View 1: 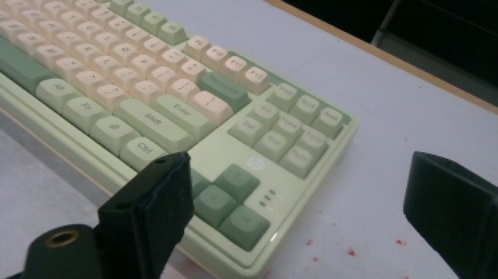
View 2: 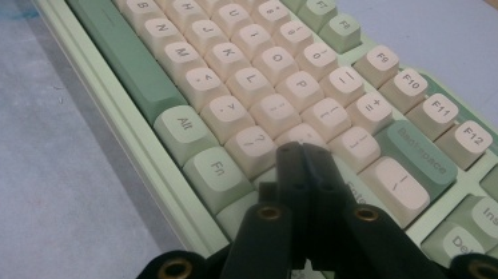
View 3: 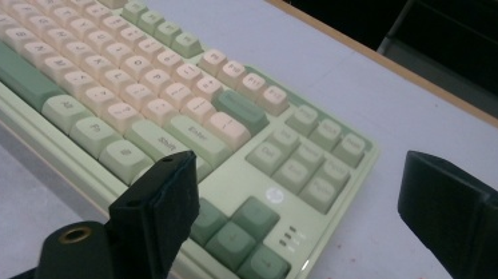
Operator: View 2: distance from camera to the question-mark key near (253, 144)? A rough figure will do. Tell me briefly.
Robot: Maybe 113 mm.
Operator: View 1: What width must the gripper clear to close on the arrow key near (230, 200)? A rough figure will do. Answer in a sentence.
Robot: I'd estimate 17 mm.
